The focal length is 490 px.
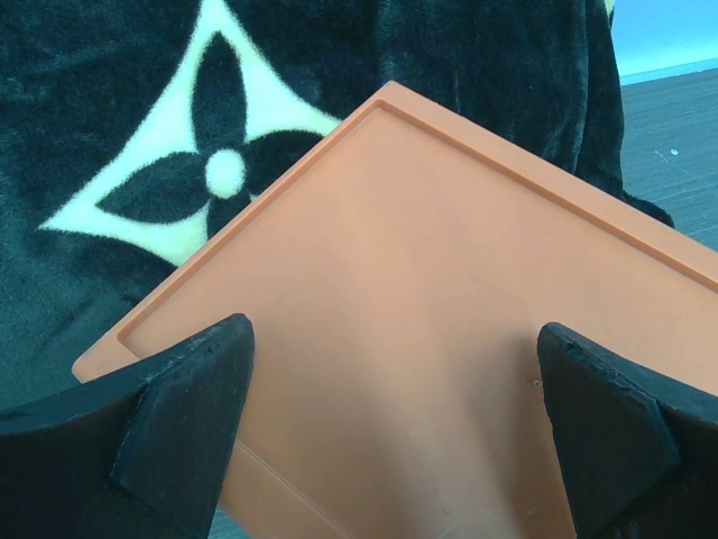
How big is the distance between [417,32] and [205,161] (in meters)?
0.116

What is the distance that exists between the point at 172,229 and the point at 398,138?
0.375ft

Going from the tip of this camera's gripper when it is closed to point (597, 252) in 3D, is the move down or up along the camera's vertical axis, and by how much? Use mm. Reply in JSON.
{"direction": "up", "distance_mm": 25}

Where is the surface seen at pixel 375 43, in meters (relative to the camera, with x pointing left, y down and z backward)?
(-0.008, -0.107, -0.231)

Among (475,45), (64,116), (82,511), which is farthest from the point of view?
(475,45)

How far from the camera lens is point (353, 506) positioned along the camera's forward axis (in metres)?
0.128

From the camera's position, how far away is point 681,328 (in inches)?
5.76

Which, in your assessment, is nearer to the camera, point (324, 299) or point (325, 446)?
point (325, 446)

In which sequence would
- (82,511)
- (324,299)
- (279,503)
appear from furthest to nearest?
(324,299), (279,503), (82,511)

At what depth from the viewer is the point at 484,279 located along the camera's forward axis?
0.157 metres

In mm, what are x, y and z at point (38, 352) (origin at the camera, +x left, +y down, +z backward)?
(148, 38, -237)

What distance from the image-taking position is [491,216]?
0.168m

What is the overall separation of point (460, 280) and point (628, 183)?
15.17 inches

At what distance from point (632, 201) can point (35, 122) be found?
1.431 feet

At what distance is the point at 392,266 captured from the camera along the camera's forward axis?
0.528 ft

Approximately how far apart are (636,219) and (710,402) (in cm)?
10.1

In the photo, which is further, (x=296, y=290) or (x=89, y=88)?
(x=89, y=88)

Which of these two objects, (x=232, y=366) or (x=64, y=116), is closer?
(x=232, y=366)

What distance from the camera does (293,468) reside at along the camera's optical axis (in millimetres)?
134

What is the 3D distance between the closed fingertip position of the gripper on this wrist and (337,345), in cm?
1.8

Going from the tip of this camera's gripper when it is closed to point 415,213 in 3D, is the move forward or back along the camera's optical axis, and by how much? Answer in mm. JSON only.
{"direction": "forward", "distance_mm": 22}

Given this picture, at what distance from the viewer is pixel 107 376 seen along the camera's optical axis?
103 millimetres

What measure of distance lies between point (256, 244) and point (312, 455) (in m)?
0.072

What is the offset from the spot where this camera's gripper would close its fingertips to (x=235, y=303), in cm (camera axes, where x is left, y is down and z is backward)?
(5.0, -0.8, -1.0)

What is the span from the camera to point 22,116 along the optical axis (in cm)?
20.8

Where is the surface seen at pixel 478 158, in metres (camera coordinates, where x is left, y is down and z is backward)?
(-0.045, -0.042, -0.180)

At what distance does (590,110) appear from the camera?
28.3 cm
